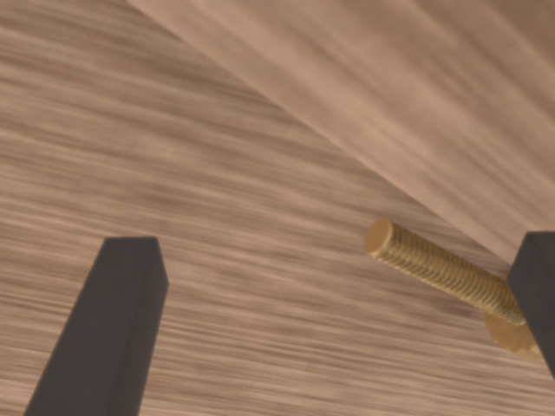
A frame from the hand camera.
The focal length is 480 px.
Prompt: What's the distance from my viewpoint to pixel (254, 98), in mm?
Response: 83

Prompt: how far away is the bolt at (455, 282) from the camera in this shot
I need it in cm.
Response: 9

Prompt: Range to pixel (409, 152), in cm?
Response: 9

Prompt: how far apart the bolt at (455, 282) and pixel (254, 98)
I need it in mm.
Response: 53

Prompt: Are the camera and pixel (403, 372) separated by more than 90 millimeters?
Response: yes

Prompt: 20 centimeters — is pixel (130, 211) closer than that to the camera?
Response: yes

